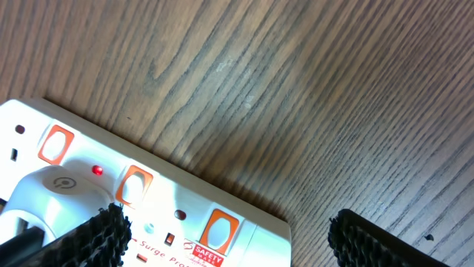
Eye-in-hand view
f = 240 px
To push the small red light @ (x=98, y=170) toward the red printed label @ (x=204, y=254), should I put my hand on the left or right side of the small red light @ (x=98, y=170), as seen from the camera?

left

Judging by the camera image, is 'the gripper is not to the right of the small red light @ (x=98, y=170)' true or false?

false

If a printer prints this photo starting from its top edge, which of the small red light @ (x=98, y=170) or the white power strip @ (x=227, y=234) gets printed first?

the small red light

